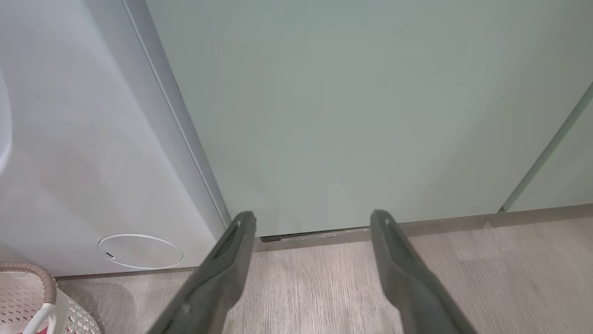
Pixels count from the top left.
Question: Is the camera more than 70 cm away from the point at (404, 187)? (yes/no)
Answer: no

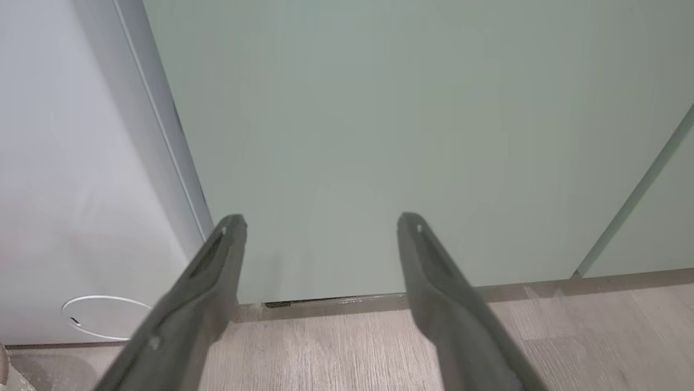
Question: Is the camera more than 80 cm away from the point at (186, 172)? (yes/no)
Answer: no

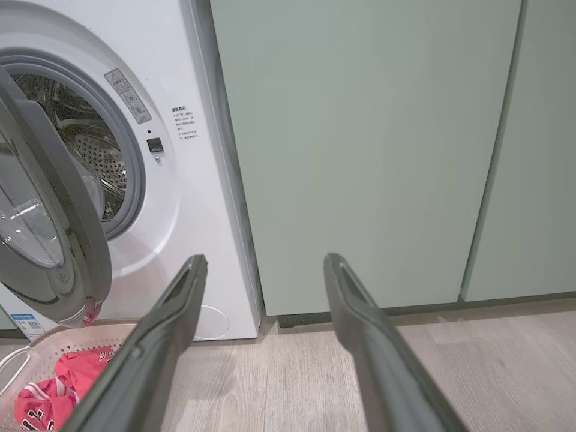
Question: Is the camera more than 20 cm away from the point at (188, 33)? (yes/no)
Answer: yes

